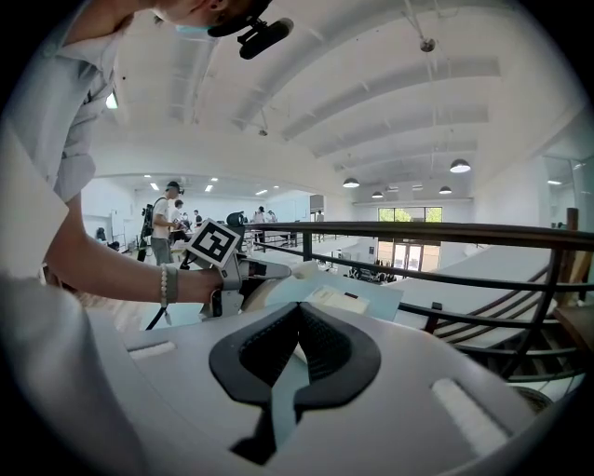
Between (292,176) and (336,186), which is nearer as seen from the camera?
(292,176)

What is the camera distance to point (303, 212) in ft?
19.109

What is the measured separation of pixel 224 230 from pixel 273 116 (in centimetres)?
431.0

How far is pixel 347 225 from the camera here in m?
0.741

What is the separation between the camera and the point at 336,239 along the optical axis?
6.689m

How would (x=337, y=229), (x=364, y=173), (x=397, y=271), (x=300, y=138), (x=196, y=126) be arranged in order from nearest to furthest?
(x=397, y=271), (x=337, y=229), (x=196, y=126), (x=300, y=138), (x=364, y=173)

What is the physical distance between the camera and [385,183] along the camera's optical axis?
19.037 ft

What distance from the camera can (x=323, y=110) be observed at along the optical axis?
2.838m

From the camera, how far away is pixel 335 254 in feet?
24.008

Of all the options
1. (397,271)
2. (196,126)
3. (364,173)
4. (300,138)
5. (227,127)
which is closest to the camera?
(397,271)

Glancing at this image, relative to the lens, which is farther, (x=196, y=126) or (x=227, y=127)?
(x=227, y=127)

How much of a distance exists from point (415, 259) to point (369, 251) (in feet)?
8.356

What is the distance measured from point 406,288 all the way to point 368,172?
5.915 metres

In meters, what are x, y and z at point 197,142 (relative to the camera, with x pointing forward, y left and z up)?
(2.732, 2.559, 2.449)

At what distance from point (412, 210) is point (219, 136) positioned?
7.975 meters

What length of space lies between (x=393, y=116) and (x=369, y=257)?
6582 millimetres

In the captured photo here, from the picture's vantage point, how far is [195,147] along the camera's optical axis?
2.752m

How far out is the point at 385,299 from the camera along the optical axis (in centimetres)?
45.6

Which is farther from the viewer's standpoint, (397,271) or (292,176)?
(292,176)

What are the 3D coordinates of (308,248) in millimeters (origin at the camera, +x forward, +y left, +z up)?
(1005, -84, -74)

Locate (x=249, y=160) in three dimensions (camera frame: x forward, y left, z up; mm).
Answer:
(3734, 1400, 2288)

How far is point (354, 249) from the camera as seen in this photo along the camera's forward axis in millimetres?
7567

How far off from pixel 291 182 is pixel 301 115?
216.1 centimetres
